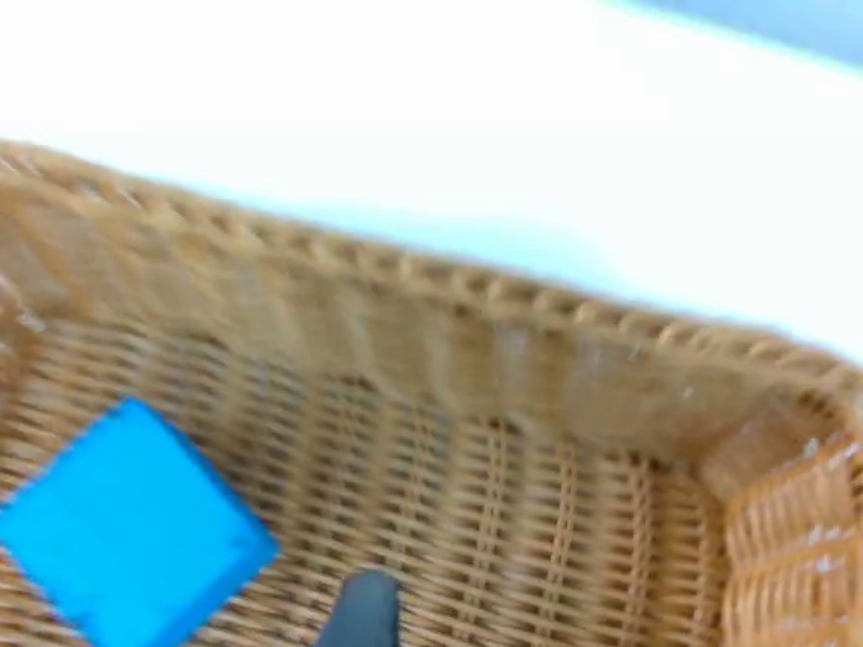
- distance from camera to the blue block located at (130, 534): 23.9 cm.
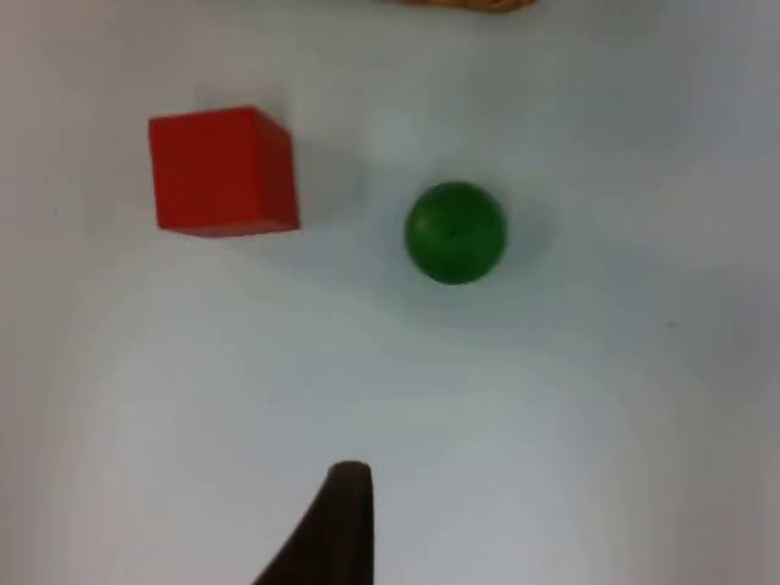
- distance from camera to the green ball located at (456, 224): 29.1 cm.
